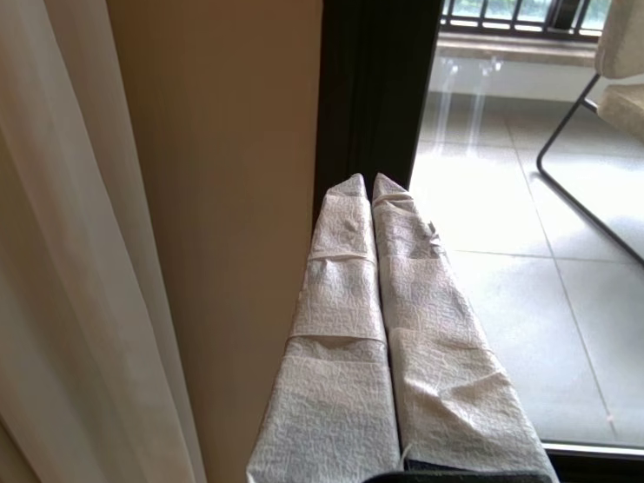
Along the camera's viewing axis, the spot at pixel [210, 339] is 27.1in out.
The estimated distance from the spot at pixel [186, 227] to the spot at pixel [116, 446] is 9.9in.
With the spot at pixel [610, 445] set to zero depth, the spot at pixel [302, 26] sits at -30.0in.
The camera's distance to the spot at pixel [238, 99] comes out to 18.6in.
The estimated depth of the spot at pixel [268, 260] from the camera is 23.5in.
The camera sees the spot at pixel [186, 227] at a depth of 22.3in.
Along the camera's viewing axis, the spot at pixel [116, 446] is 24.0in out.
